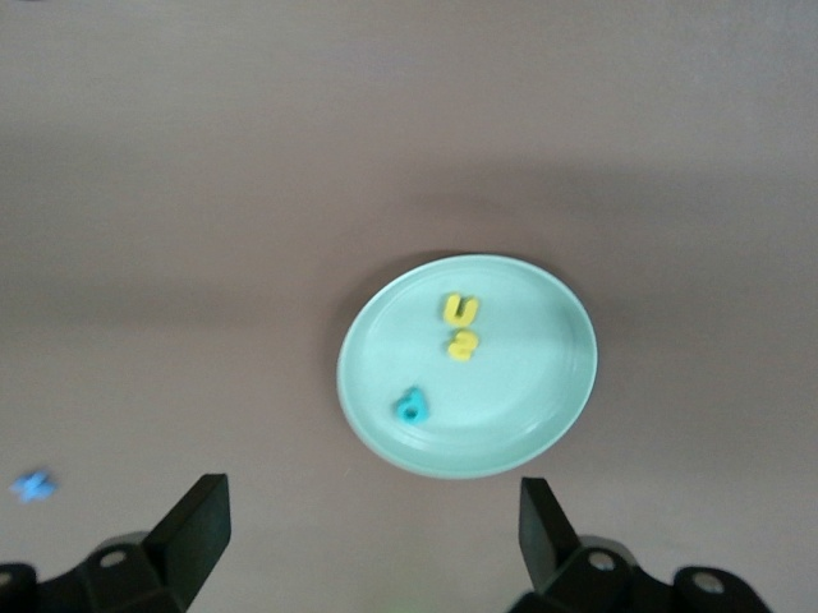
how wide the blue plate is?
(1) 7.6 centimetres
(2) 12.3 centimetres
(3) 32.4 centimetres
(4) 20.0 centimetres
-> 4
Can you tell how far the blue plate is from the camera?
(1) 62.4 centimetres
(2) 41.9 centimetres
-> 2
